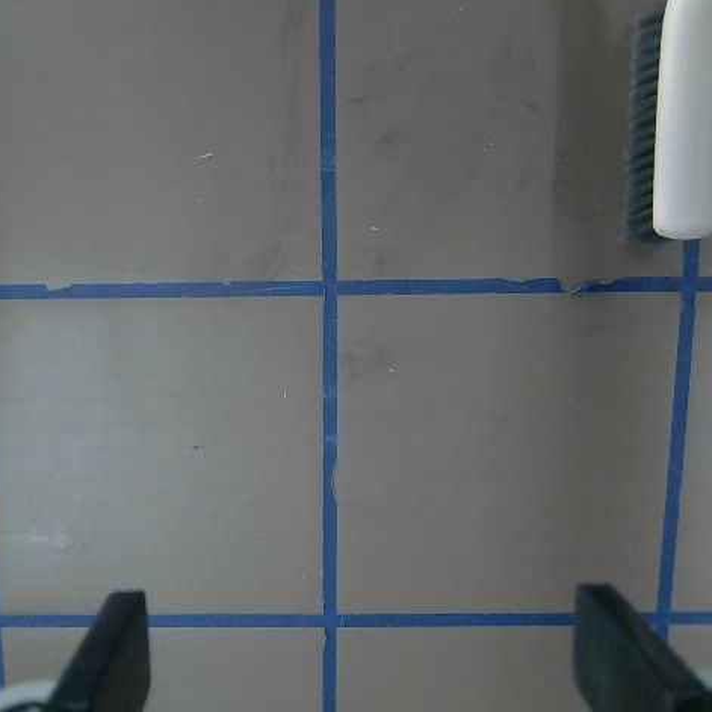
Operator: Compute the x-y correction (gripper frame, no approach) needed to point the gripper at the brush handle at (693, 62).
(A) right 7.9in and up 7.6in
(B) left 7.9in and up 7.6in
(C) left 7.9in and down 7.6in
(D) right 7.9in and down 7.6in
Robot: (A)
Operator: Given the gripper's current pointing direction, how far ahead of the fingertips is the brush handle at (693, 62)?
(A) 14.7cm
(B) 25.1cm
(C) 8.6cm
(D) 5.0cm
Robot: (B)
